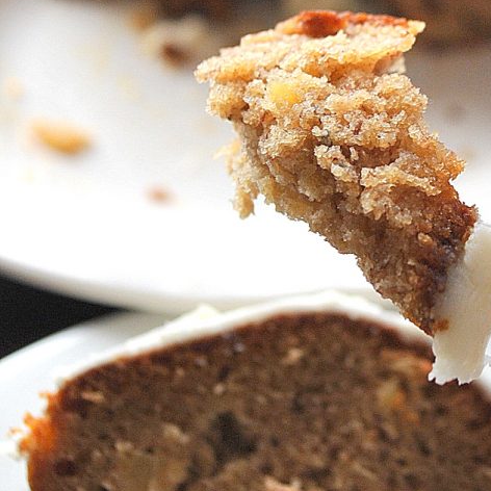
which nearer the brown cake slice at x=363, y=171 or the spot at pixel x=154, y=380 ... brown cake slice at x=363, y=171
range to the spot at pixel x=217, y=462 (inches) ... 11.2
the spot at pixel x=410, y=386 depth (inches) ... 11.4
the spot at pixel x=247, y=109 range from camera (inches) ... 9.9
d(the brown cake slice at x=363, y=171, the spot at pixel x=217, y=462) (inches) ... 2.6
